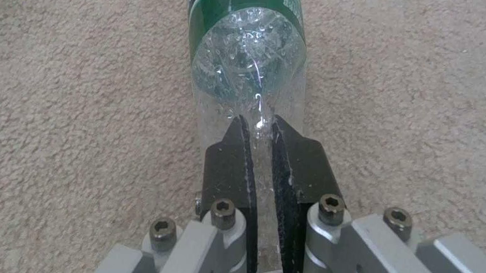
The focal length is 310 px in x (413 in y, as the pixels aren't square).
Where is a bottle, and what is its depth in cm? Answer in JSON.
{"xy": [246, 33], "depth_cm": 13.2}
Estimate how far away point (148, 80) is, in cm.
18.3
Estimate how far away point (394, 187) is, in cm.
16.0
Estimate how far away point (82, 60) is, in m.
0.187
